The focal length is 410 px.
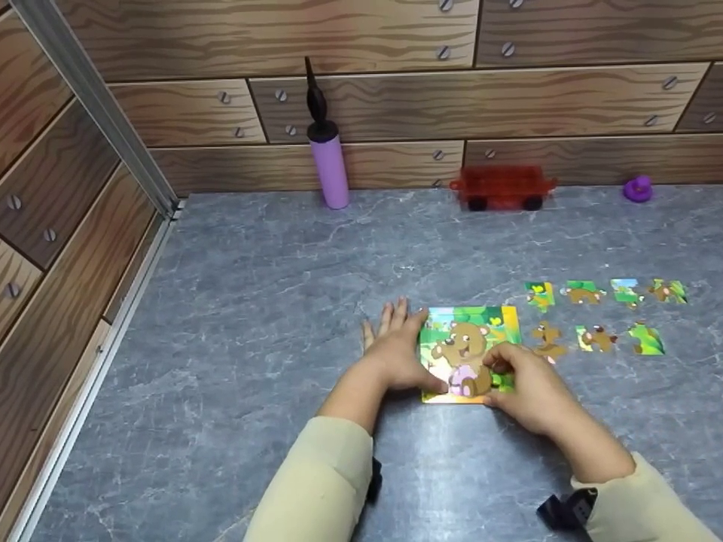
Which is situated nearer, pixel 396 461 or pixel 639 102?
pixel 396 461

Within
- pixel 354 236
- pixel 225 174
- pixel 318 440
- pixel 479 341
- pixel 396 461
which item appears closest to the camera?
pixel 318 440

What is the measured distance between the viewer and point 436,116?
67.4 cm

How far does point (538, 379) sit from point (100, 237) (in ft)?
2.34

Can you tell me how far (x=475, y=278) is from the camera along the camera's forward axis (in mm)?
661

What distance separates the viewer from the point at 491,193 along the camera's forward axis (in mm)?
718

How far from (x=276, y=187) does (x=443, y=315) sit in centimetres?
42.7

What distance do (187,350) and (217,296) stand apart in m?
0.10

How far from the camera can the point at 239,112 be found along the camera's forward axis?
0.70 metres

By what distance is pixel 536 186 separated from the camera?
0.71 metres

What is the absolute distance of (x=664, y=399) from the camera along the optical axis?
519 mm

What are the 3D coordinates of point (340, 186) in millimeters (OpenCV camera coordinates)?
(-39, -155, 755)

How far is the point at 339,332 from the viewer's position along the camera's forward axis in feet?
2.08

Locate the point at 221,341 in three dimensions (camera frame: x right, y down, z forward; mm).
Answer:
(-213, 108, 649)

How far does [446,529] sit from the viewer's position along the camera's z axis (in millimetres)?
468

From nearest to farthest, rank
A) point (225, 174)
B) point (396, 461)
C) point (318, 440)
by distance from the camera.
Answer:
point (318, 440)
point (396, 461)
point (225, 174)

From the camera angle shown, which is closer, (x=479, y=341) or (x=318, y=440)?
(x=318, y=440)

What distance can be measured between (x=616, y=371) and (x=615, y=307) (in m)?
0.11

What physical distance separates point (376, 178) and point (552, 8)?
390 millimetres

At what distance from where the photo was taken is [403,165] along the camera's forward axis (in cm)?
76.2

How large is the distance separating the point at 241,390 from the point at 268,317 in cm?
11.7

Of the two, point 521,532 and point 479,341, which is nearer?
point 521,532

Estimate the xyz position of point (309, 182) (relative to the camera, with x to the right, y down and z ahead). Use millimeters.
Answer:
(-99, -172, 796)
